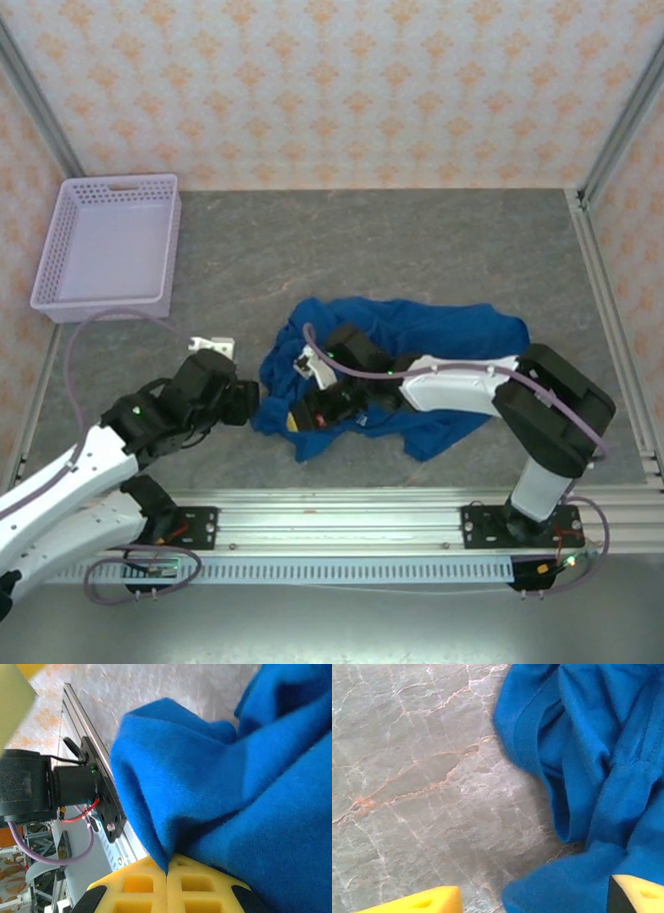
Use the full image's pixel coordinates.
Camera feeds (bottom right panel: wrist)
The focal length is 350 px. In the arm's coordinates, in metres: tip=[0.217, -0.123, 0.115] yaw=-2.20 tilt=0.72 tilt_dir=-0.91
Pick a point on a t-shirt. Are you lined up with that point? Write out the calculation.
T-shirt: pixel (649, 684)
Spot straight below the gripper: (490, 871)
Gap right in the picture ≈ 0.073 m
Gap up in the picture ≈ 0.094 m
Picture right, in the arm's axes = (cos(yaw), sin(yaw)) = (cos(-2.20), sin(-2.20)) = (-0.589, -0.808)
Picture up, in the arm's axes = (-sin(yaw), cos(yaw)) = (0.808, -0.589)
Move = gap right * picture right + gap up * picture up = 0.073 * (-0.589, -0.808) + 0.094 * (0.808, -0.589) = (0.033, -0.114) m
New position = tip + move = (0.217, -0.123) + (0.033, -0.114) = (0.250, -0.237) m
Distance to move = sqrt(0.033^2 + (-0.114)^2) = 0.119 m
Lined up (within 0.02 m)? 0.119 >= 0.02, so no
